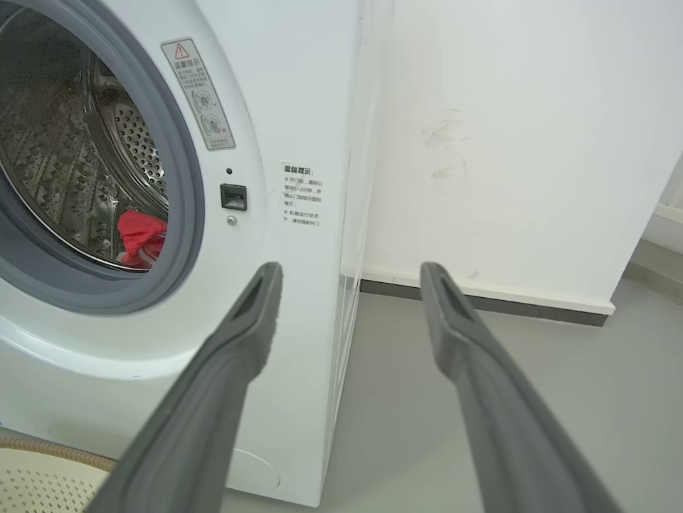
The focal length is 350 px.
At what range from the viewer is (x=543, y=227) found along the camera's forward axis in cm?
83.8

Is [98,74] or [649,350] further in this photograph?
[649,350]

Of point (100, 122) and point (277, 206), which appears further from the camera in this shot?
point (100, 122)

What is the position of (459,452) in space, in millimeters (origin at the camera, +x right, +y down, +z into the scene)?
(209, 349, 618)

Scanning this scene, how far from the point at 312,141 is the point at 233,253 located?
14.0 cm

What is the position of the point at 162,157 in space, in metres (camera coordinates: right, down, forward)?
(-0.150, -0.083, 0.292)

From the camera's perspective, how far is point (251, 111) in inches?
9.80

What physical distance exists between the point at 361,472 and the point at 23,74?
807 mm

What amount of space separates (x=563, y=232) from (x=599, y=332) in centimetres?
32.2

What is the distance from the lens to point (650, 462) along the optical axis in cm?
61.2

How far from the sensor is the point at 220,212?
1.034ft

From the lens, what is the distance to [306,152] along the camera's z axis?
25.7 cm

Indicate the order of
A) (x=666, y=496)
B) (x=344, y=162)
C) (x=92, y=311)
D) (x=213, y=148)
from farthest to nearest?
(x=666, y=496), (x=92, y=311), (x=213, y=148), (x=344, y=162)

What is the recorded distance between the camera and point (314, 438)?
0.422 metres

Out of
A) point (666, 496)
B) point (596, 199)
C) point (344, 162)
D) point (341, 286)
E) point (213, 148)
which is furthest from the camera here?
point (596, 199)

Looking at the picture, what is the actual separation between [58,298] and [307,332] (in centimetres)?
30.5

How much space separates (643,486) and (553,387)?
8.76 inches

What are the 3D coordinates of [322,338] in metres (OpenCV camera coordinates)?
(-0.019, 0.079, 0.340)

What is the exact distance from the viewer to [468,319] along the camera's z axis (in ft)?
0.291

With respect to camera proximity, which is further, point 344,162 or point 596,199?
point 596,199

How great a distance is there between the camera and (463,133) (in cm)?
77.6

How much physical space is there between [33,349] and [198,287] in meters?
0.268

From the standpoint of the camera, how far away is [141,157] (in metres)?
0.723
